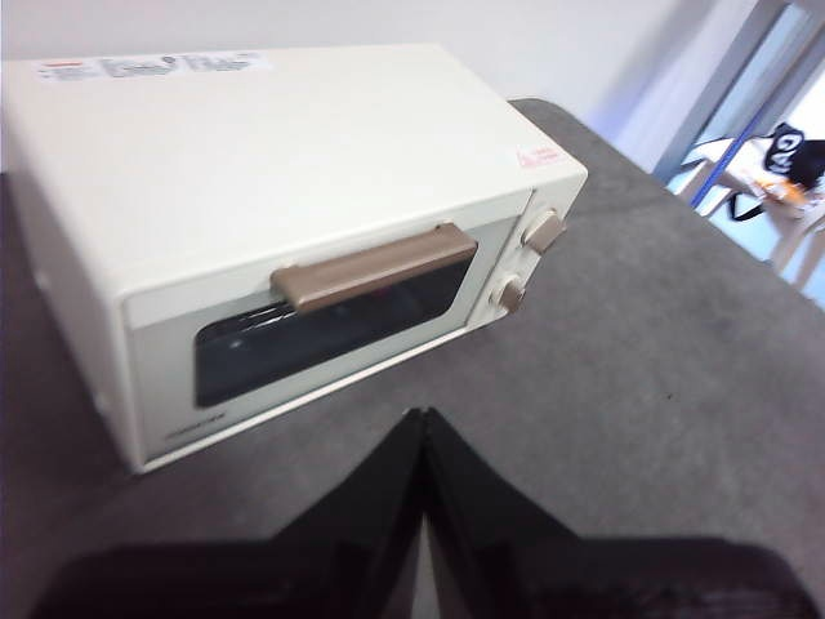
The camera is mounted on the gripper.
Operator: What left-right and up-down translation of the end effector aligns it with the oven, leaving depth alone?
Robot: Left: 7.2 centimeters and up: 0.3 centimeters.
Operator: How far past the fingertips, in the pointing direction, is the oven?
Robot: Around 22.5 centimeters.
